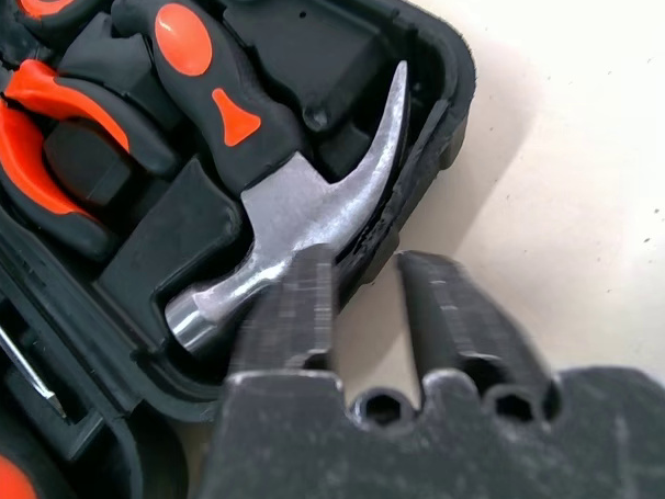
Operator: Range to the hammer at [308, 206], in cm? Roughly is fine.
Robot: 12
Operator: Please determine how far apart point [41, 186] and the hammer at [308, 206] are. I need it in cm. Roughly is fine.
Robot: 9
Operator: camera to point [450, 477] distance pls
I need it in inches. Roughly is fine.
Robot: 2
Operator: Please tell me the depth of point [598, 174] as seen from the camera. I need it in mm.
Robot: 128
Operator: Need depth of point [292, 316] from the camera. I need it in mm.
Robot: 73
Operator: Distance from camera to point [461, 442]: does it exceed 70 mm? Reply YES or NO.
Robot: NO
